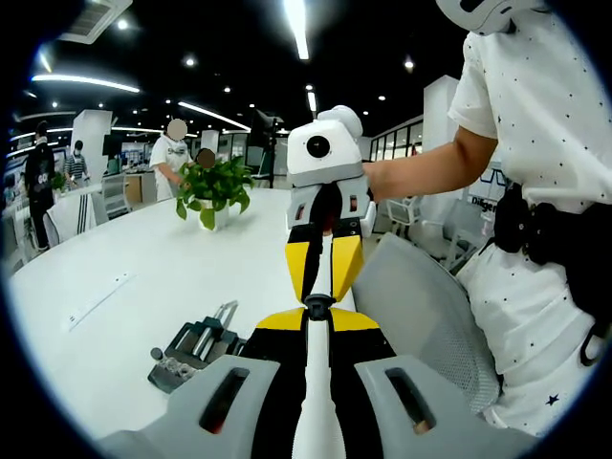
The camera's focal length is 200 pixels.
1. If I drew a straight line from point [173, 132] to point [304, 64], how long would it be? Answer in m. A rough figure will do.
~2.9 meters
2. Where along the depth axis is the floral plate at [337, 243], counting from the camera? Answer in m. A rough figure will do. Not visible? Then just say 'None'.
None
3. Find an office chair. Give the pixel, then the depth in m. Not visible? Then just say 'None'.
[422, 316], 0.3 meters
